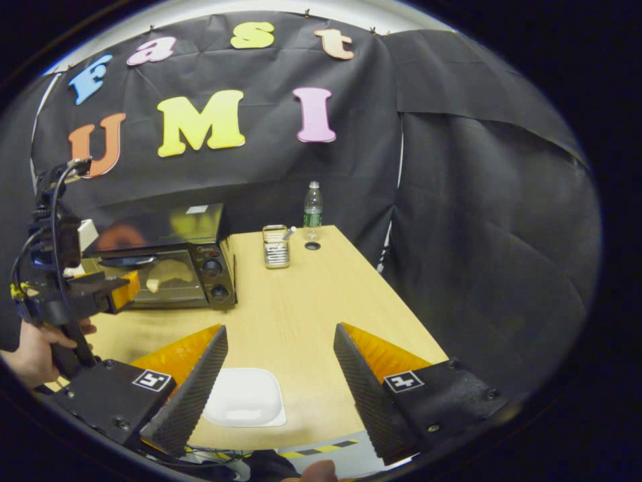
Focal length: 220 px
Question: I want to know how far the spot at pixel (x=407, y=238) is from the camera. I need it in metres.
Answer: roughly 1.05m

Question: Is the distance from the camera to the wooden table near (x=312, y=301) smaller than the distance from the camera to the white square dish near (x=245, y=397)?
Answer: no

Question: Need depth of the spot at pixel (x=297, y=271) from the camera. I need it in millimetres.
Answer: roughly 577mm

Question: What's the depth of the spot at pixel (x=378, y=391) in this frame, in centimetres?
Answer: roughly 7cm

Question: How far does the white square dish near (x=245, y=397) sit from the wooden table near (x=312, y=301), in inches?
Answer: roughly 11in

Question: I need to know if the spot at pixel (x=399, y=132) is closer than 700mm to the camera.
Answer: no

